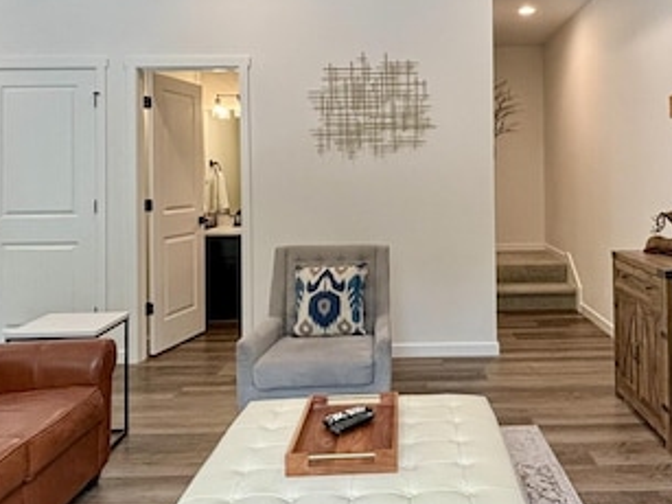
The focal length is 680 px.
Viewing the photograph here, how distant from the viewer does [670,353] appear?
2.83 m

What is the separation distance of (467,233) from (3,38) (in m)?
3.47

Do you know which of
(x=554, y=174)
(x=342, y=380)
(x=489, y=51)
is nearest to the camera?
(x=342, y=380)

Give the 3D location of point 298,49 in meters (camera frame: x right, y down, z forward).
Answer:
(-0.24, -1.43, 4.73)

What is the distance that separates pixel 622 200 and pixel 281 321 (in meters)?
2.66

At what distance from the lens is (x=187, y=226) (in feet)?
18.3

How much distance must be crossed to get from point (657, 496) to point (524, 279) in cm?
407

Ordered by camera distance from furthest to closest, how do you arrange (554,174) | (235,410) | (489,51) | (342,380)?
(554,174), (489,51), (235,410), (342,380)

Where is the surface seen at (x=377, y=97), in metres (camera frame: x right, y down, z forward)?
(0.31, -1.09, 4.68)

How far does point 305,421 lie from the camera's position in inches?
85.0

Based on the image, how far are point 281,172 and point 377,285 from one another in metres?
1.37

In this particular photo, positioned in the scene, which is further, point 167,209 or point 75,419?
point 167,209

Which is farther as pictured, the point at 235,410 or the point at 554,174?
the point at 554,174

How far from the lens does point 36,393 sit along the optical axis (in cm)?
282

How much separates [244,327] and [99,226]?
122 cm

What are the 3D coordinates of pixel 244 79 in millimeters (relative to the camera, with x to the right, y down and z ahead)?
(-620, -1215, 4804)

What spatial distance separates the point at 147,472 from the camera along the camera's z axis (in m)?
3.05

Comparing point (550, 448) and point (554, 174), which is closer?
point (550, 448)

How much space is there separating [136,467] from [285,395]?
0.68m

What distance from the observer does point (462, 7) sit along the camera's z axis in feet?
15.0

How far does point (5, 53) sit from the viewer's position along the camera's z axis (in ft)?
16.1

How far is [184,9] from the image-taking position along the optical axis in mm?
4812

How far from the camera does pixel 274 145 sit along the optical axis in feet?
15.7
